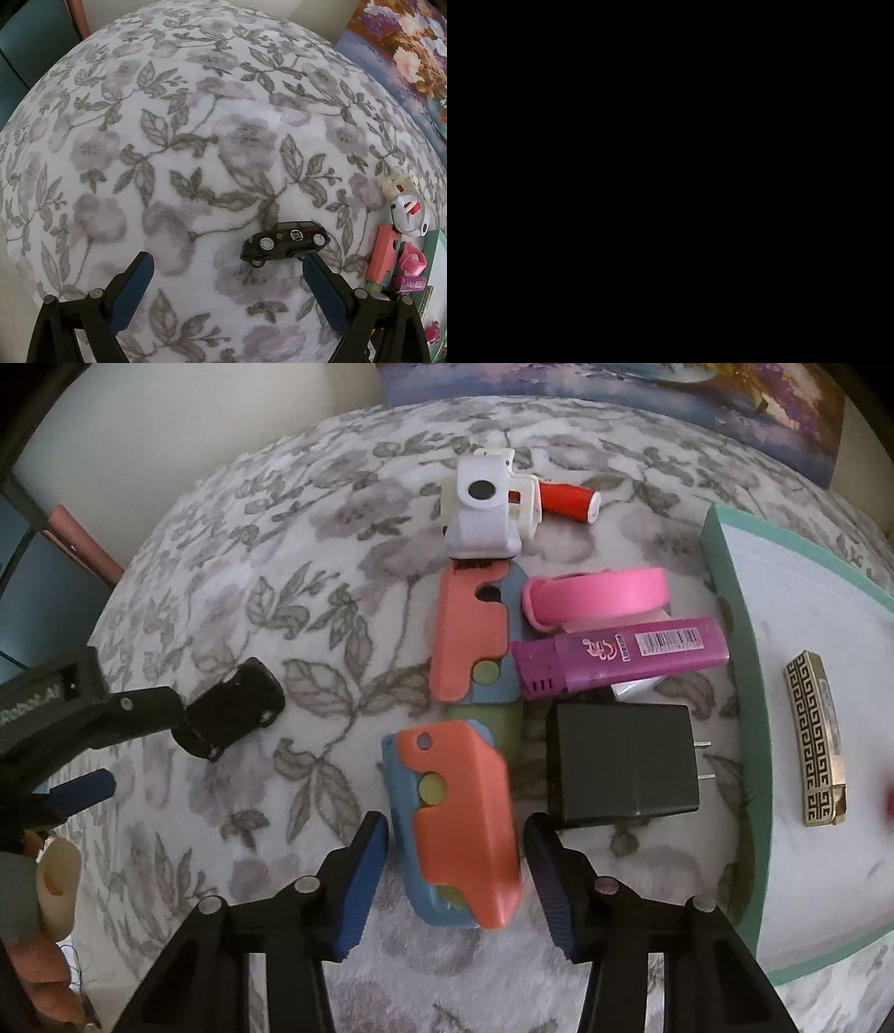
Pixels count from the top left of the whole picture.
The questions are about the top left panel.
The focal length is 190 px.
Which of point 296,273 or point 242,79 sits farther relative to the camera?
point 242,79

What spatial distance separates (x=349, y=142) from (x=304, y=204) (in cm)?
11.7

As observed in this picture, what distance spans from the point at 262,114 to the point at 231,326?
0.21 meters

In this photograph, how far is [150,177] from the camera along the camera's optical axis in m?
0.17

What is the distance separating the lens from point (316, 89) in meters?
0.23

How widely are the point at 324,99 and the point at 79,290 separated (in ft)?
1.23

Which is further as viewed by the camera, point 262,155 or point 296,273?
point 262,155

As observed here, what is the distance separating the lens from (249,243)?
132mm

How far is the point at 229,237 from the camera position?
0.16 meters

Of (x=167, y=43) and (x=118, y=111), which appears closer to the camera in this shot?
(x=118, y=111)

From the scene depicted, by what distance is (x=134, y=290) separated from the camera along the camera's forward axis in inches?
3.09

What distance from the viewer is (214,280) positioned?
0.473 feet

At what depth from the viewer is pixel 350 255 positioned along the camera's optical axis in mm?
157

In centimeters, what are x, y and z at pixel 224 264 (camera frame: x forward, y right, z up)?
(14.9, 0.1, -6.9)

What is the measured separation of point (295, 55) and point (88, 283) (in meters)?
0.42

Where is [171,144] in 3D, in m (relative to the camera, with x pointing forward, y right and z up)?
(0.182, -0.051, 0.037)

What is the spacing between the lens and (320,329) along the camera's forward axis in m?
0.13
